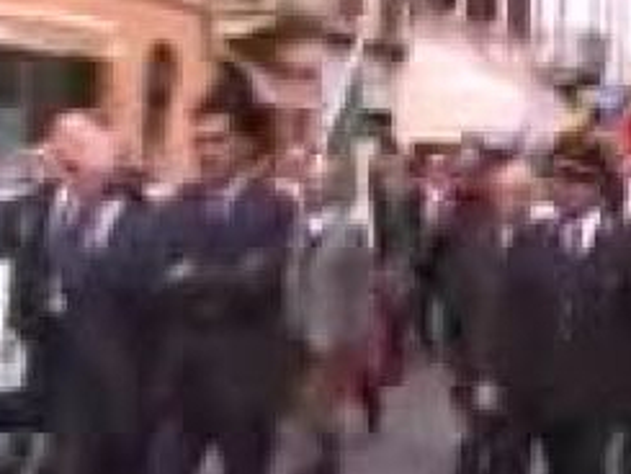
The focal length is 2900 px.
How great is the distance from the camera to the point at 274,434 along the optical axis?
7.73 meters

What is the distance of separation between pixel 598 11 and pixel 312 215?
14.6ft

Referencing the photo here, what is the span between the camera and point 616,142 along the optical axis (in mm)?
9576

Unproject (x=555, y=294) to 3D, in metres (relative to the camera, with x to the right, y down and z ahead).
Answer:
(0.70, 0.17, 8.46)

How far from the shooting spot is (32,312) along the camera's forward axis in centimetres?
824

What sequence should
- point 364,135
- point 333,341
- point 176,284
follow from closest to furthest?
point 176,284, point 333,341, point 364,135

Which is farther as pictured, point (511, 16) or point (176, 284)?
point (511, 16)

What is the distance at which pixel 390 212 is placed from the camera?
14.6 meters

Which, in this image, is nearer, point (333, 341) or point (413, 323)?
point (333, 341)

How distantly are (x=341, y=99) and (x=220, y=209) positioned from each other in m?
4.63

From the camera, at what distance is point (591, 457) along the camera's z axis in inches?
323

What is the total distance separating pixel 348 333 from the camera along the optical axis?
444 inches

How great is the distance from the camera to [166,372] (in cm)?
766

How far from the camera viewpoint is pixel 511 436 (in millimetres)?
8865

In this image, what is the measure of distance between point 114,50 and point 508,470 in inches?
152

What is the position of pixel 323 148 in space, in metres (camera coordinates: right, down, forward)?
(0.03, -0.37, 12.12)

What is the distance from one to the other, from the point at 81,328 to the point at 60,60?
393cm

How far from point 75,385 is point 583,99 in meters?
4.92

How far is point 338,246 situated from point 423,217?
347cm

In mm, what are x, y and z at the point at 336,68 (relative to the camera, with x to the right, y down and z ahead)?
(92, -759, 13019)

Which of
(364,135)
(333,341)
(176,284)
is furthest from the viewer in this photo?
(364,135)

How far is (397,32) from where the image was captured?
14627 mm
